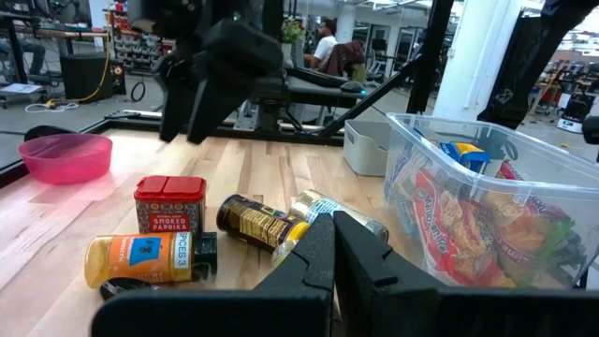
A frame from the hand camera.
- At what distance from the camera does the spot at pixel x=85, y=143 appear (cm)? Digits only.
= 51.4
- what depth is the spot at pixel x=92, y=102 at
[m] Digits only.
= 3.514
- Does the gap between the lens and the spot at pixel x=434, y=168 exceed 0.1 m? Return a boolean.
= true
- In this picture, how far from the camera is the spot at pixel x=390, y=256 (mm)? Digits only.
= 71
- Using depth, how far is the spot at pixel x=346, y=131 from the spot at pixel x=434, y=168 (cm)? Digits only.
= 37.2
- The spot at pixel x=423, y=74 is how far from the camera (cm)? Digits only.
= 78.2
